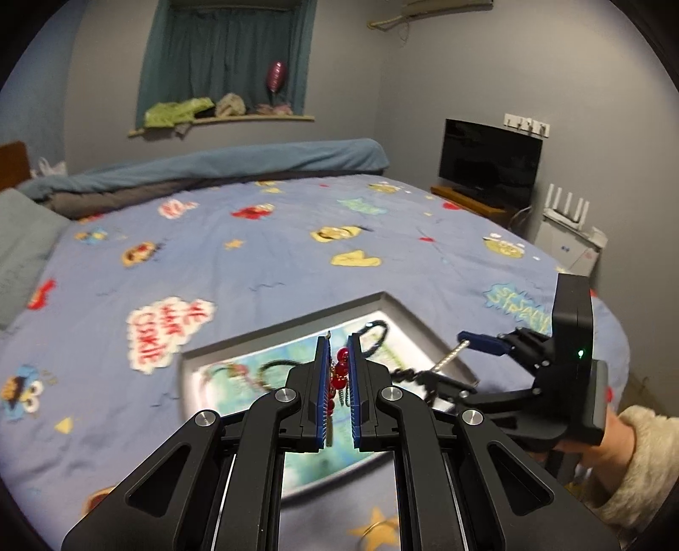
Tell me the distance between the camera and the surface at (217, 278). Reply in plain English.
It's about 0.441 m away.
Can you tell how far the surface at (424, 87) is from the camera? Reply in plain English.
It's roughly 1.668 m from the lens.
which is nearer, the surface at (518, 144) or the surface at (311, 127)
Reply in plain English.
The surface at (518, 144) is nearer the lens.
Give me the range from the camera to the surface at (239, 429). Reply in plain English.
The camera is 0.067 m from the surface at (239, 429).
